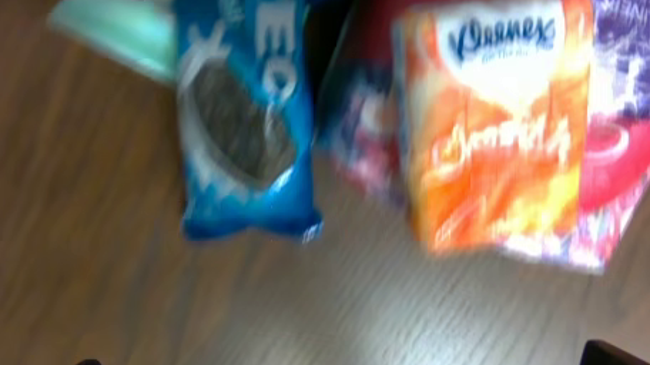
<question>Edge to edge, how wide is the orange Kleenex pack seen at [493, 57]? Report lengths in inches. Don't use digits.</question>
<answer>Two inches</answer>
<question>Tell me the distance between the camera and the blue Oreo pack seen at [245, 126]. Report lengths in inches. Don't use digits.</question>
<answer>Six inches</answer>
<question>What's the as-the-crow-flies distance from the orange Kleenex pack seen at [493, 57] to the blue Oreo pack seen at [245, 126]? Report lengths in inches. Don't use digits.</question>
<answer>Three inches</answer>
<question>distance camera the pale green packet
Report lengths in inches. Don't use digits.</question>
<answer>Seven inches</answer>
